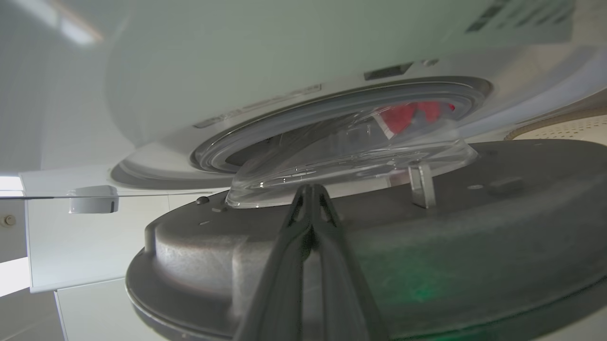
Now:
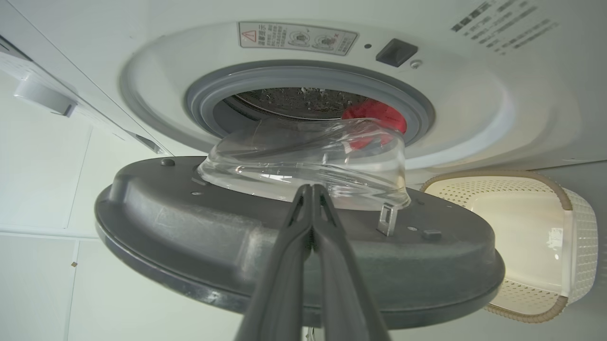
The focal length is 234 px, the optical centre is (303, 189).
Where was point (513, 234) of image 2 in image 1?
out of view
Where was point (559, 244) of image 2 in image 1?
out of view
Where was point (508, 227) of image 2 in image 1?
out of view
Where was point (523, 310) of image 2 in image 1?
out of view
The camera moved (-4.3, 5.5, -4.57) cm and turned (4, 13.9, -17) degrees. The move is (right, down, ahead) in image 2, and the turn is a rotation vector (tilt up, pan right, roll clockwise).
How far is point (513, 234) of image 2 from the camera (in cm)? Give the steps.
In image 1: out of view, so can't triangulate
Depth ≈ 44.0 cm
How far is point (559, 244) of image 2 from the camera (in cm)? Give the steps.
In image 1: out of view, so can't triangulate
Depth ≈ 37.0 cm
